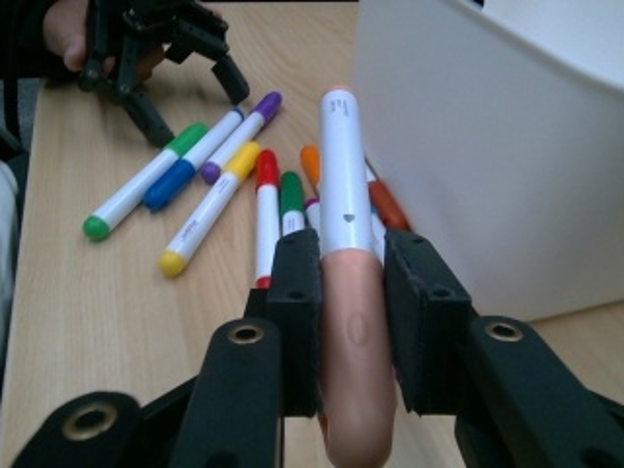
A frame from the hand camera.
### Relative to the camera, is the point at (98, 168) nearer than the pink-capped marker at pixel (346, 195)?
no

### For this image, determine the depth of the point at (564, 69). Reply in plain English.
From where the picture was taken, the point at (564, 69) is about 0.154 m away.

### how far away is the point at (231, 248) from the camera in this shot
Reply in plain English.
The range from the camera to the point at (231, 248) is 0.270 m.

